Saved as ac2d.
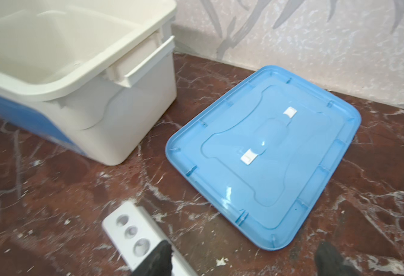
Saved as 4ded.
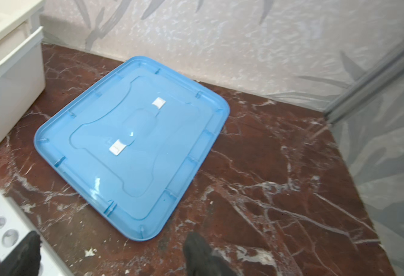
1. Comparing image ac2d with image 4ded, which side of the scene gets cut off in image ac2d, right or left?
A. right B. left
A
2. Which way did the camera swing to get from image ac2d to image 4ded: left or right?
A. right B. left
A
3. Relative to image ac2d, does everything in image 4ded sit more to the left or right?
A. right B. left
B
